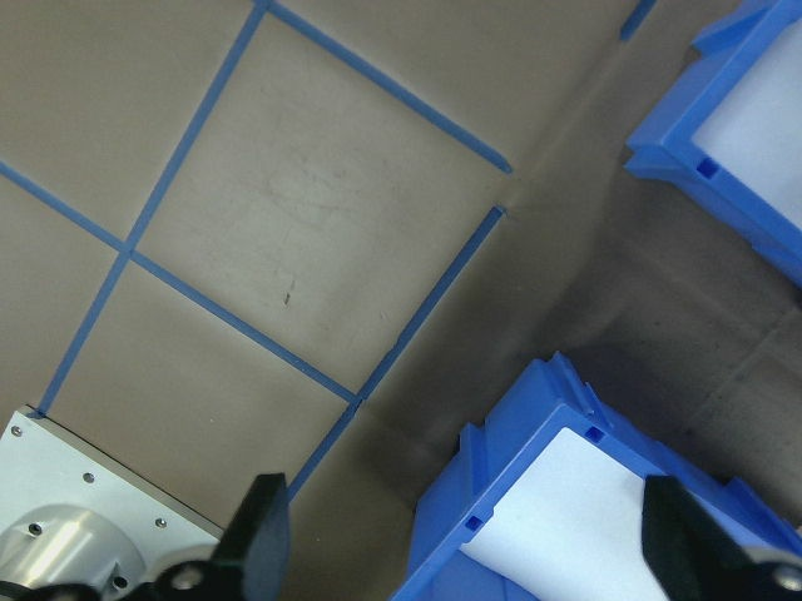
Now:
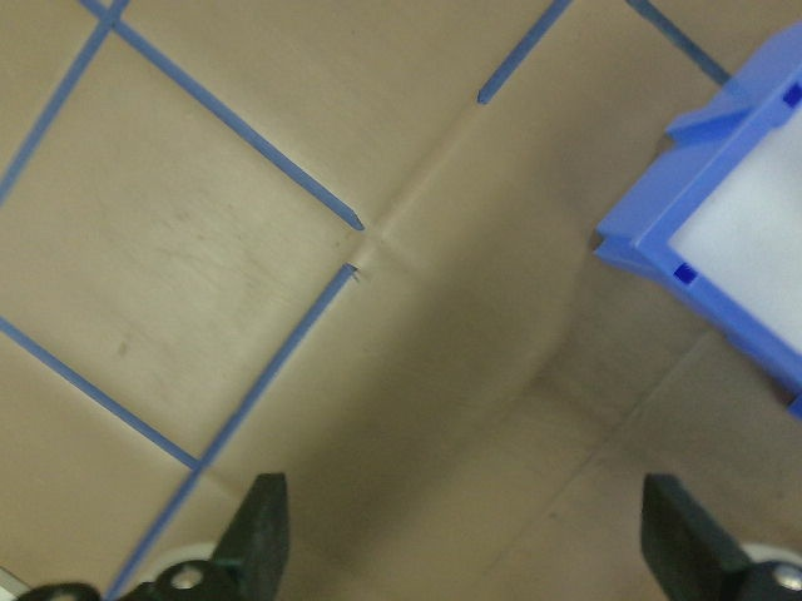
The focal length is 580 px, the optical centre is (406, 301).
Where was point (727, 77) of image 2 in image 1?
out of view
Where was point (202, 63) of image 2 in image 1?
[352, 30]
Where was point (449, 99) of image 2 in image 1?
[586, 37]
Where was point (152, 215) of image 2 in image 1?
[315, 178]
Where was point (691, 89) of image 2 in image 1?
out of view
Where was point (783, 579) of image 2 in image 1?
on the gripper
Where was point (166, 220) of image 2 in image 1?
[328, 182]
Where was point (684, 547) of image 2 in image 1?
on the gripper
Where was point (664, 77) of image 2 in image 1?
out of view
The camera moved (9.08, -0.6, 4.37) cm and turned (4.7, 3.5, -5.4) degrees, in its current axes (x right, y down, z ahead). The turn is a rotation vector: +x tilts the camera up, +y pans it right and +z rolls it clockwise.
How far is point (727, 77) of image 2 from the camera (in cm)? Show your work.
Match in image 1: out of view, so can't triangulate
Depth by eye ≈ 38.7 cm
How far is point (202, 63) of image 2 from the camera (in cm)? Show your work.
Match in image 1: (352, 30)
Lens distortion: small
Without the rotation = (352, 30) rotated by (-4.7, -3.5, 5.4) degrees = (341, 79)
Disparity in x = 341 − 202 = 139 px
Pixels from centre = 341 − 406 = -65 px
Depth = (focal length × move right − pixels from centre × move ahead) ÷ disparity = (580 × 9.08 − (-65) × 4.37) ÷ 139 = (5266.4 − (-284.05)) ÷ 139 = 5550.45 ÷ 139 = 39.9 cm
